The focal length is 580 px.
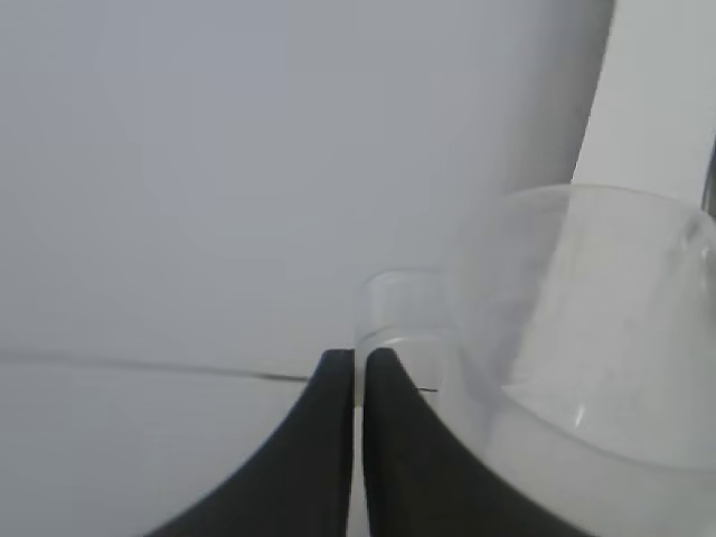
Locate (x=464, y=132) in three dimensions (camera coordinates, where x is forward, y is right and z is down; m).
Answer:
(0.498, 0.086, -0.103)

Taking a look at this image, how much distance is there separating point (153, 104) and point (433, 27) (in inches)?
8.93

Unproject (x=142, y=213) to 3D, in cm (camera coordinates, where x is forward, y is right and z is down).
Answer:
(44.8, -17.2, -3.0)

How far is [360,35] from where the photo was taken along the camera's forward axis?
45.4 centimetres

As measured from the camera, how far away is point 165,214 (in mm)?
454

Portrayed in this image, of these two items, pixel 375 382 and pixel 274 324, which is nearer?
pixel 375 382

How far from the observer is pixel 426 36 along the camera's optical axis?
1.539 ft

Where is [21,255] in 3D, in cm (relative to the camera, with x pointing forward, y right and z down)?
(43.2, -25.5, 0.3)

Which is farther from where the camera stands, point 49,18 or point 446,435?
point 49,18

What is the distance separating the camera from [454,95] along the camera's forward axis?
489 mm

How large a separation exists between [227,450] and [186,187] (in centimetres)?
22.5

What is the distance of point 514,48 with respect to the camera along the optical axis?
0.488 m

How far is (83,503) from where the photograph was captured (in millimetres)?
462

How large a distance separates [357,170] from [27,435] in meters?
0.331

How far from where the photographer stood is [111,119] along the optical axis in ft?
1.390

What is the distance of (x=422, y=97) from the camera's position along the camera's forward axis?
482 mm

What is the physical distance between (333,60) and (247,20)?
0.071m

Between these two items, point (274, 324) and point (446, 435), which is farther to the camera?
point (274, 324)

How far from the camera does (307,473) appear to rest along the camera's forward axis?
2.93 inches

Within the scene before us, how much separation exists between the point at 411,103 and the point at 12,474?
0.427 meters

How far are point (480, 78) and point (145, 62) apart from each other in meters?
0.266
